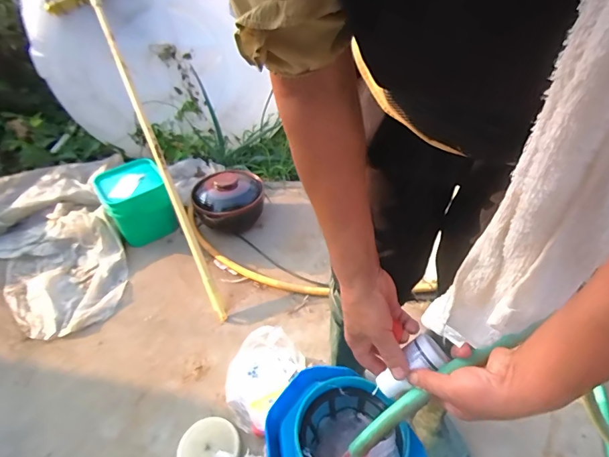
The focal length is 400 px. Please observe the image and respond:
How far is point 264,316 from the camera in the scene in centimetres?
115.4

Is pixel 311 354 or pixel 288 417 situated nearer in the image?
pixel 288 417

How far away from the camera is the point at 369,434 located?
1.455 feet

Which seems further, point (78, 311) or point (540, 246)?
point (78, 311)

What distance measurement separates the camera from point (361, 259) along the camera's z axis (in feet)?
1.388

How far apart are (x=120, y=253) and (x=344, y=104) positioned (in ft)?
3.902

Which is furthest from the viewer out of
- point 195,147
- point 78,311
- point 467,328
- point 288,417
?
point 195,147

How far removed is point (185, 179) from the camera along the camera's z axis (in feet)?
5.105

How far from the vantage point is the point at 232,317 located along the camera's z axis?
1.152 meters

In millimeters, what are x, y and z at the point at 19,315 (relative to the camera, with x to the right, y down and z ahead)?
(-862, 263, 1207)

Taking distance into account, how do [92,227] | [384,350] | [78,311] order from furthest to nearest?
[92,227] > [78,311] > [384,350]

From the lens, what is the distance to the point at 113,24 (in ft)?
4.768

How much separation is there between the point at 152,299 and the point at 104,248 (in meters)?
0.267

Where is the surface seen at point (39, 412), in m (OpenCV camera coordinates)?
(-0.645, 0.449, 0.972)

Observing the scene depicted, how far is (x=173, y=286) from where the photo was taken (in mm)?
1266

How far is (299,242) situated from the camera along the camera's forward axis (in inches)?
52.94

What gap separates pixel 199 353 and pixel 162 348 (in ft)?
0.379

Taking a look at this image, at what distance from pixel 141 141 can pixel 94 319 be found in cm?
89.9

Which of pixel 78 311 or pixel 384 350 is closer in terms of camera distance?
pixel 384 350

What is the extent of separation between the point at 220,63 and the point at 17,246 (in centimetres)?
100.7

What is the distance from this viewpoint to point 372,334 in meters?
0.427

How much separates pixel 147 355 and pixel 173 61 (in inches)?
46.34

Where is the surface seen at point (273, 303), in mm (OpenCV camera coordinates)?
(-91, 224, 1181)
